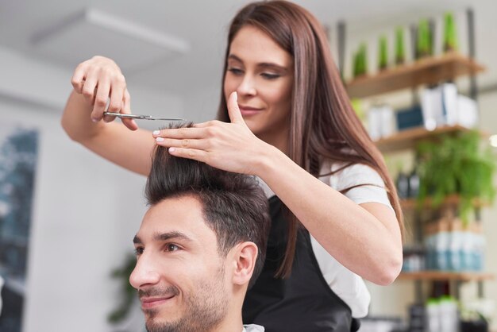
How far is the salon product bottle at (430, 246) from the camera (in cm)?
428.9
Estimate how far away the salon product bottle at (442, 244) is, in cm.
417.2
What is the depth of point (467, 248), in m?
4.129
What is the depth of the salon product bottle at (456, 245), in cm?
412.1
